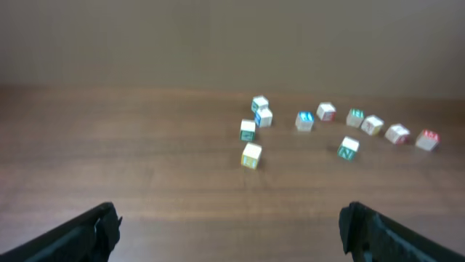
Tell me the gap between the fingertips and the cat cube @ x=252, y=150. I need it in centimeters. No need to be exact. Tell me briefly.
I'd put it at 35 cm.

